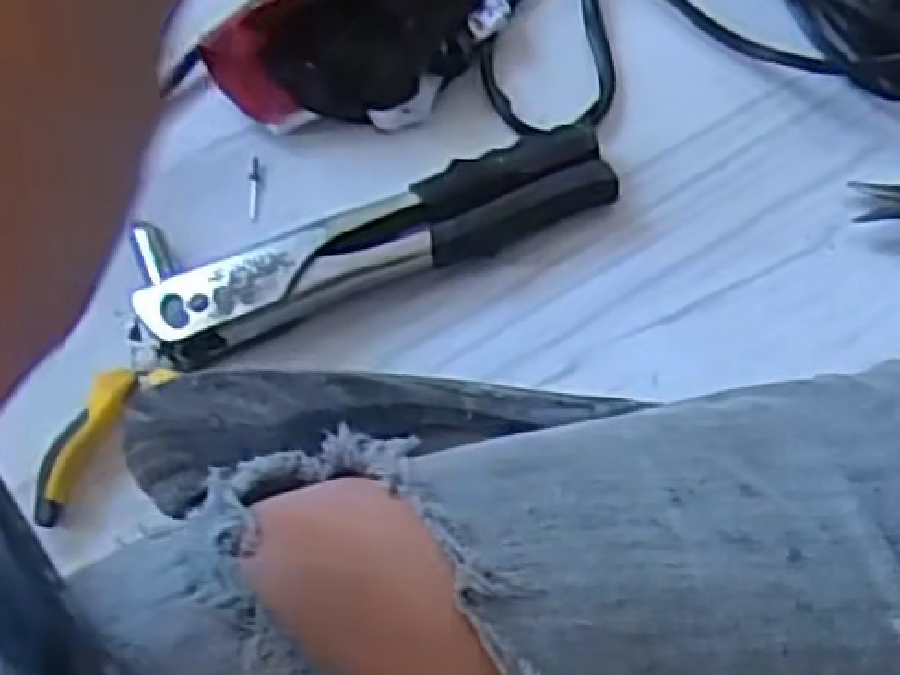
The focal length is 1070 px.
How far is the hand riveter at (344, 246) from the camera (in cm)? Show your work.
Endpoints: (131, 303), (617, 192)
Physical span ≈ 25.2 cm
Span in the image = √((617 − 131)² + (303 − 192)²) = 499 px
Distance from the camera = focal length × physical span ÷ span in the image = 1070 × 25.2 ÷ 499 = 54.0 cm
